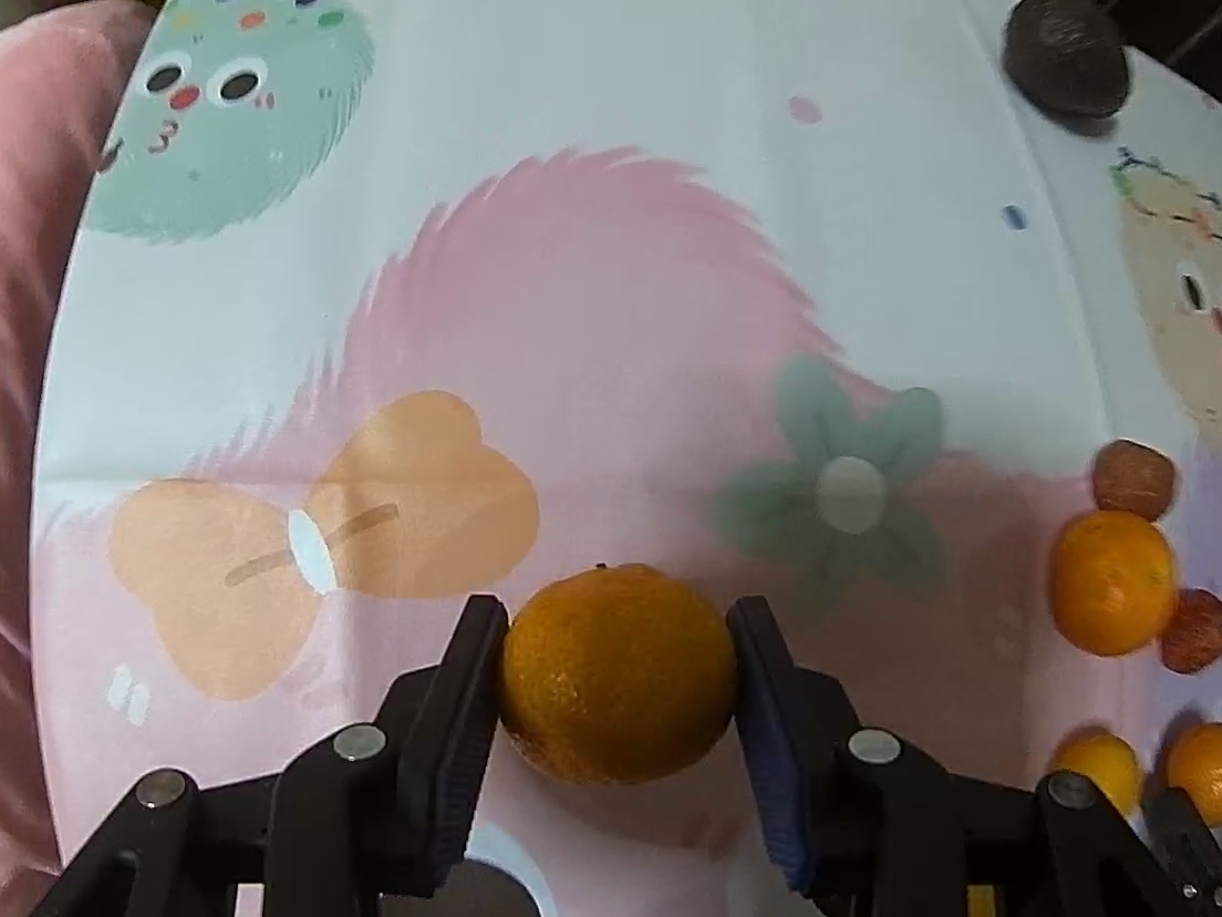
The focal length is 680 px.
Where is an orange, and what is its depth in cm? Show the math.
Pixel: (619, 676)
Edge pixels: (501, 674), (735, 674)
Apparent size = 735 - 501 = 234 px
Physical size ≈ 3.4 cm
Distance from the camera = focal length × physical size / apparent size = 680 × 3.4 / 234 = 9.9 cm
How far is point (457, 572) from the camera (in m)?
0.156
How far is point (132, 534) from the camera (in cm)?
14.4
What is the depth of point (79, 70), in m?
0.315
